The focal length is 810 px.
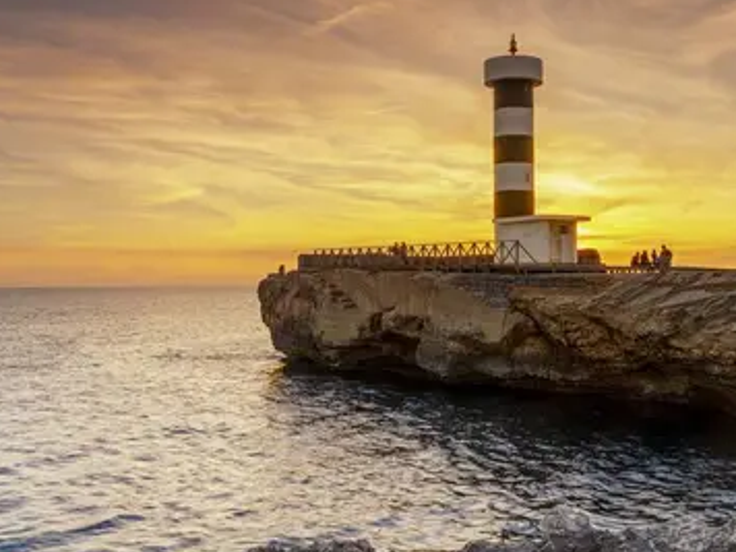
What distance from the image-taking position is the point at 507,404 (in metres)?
33.8

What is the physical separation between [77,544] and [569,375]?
76.2 ft

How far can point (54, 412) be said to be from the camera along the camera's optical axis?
3520 centimetres

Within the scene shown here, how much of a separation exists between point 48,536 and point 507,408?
62.9 ft

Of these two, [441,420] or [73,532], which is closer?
[73,532]

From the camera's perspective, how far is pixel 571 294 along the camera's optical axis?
33.3 m

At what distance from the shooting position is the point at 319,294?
45.4m

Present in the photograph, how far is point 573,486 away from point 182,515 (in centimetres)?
973

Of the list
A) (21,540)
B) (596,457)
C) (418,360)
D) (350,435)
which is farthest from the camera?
(418,360)

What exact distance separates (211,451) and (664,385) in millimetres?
17872

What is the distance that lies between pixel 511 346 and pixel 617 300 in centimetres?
671

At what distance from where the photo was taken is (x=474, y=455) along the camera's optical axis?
2479 cm

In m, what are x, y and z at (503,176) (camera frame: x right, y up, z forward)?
(7.59, 5.54, 44.52)

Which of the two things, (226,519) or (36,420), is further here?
(36,420)

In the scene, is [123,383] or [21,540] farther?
[123,383]

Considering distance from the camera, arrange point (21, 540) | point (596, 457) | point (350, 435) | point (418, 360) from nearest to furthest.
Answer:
1. point (21, 540)
2. point (596, 457)
3. point (350, 435)
4. point (418, 360)

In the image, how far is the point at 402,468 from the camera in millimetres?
23468

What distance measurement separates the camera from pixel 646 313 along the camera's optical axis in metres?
29.8

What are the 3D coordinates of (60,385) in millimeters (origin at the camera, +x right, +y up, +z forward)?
(-16093, -5713, 44036)

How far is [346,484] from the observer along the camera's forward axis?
2184cm

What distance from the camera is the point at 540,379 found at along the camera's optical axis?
3648 cm

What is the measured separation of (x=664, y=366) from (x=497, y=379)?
866 centimetres

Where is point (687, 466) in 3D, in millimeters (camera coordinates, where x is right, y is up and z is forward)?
(8997, -5346, 22605)
